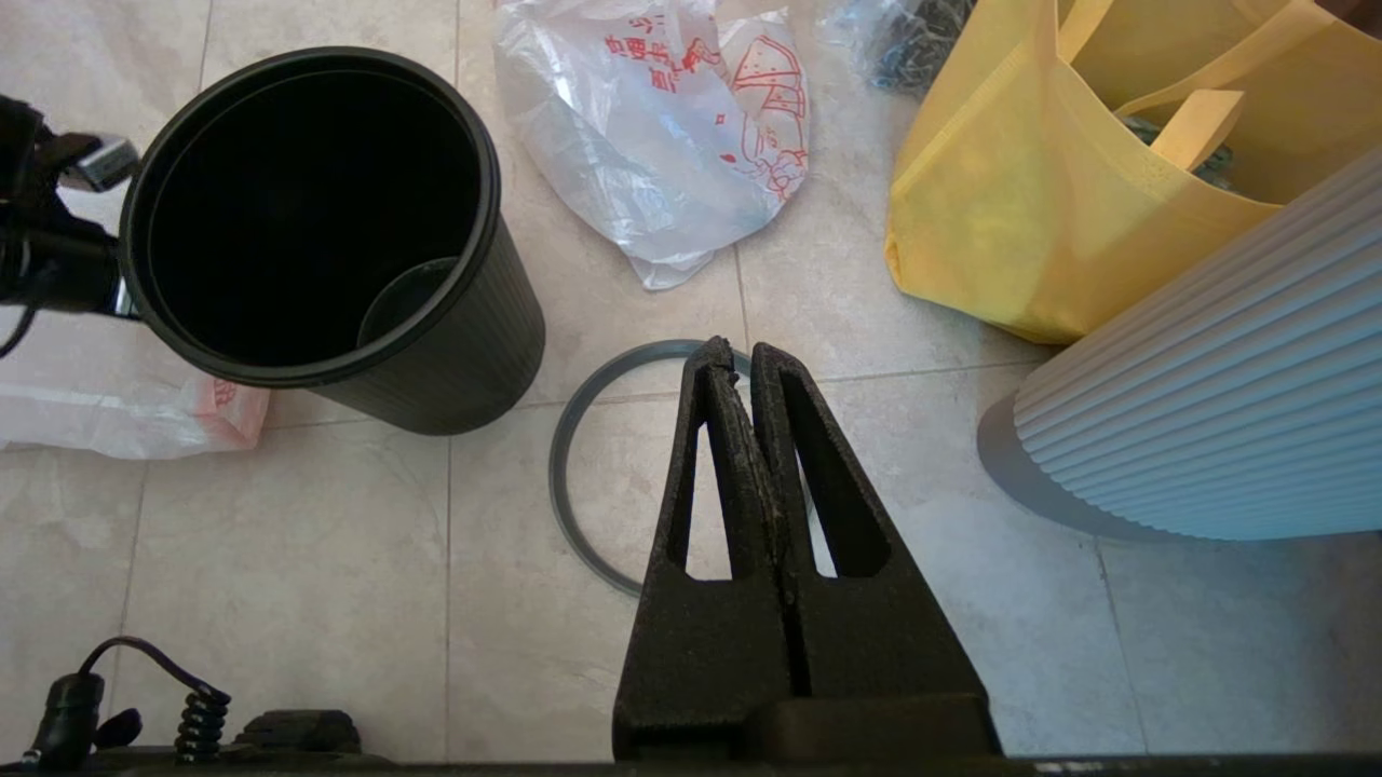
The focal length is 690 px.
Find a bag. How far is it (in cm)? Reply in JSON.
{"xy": [654, 98], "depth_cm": 58.8}
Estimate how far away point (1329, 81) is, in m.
0.409
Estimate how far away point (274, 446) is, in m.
0.655
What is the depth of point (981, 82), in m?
0.523
